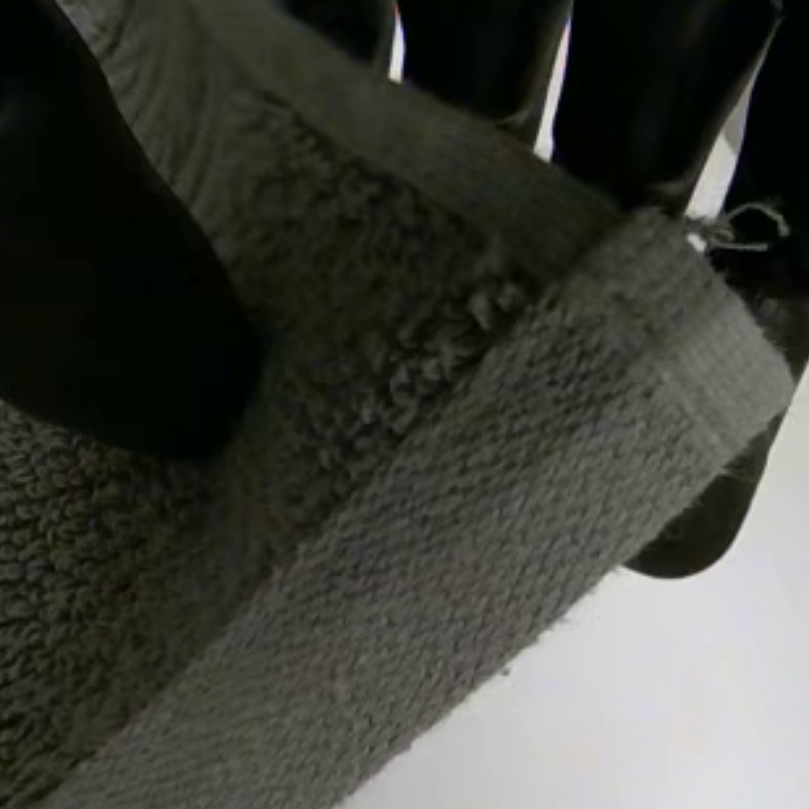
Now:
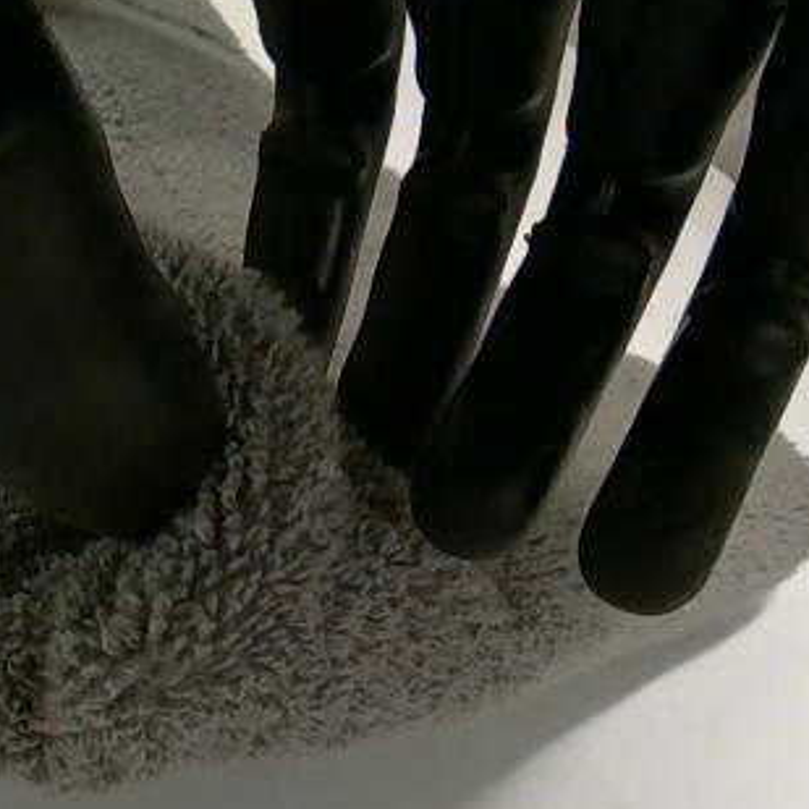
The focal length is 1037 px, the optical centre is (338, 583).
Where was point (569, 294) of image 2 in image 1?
moved
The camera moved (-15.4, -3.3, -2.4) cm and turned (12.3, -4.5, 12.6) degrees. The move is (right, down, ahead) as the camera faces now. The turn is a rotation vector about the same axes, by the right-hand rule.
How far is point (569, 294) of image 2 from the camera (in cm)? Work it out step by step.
In image 1: it moved, so can't triangulate
Estimated depth: about 11.7 cm
